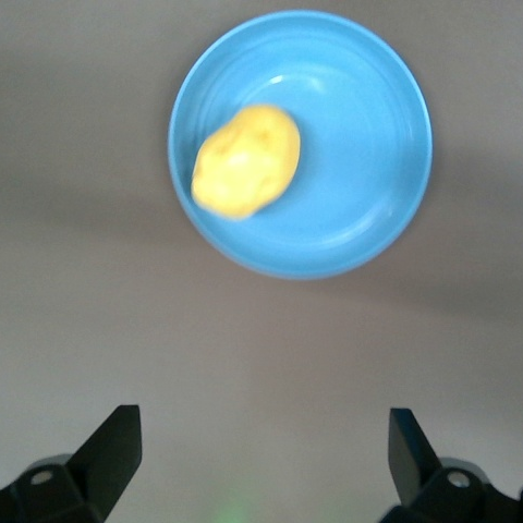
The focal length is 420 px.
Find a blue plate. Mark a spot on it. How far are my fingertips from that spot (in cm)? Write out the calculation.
Where the fingertips would meet: at (269, 416), depth ≈ 16.4 cm
Blue plate: at (351, 95), depth ≈ 31.2 cm
Ahead = object depth − fingertip depth = 31.2 − 16.4 = 14.8 cm
Right of the fingertips ≈ 5.1 cm
Down from the fingertips ≈ -18.4 cm
Straight-line distance = √(ahead² + right² + down²) = √(14.8² + 5.1² + (-18.4)²) = 24.2 cm
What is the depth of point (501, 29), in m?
0.295
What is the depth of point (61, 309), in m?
0.417
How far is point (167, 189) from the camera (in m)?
0.358
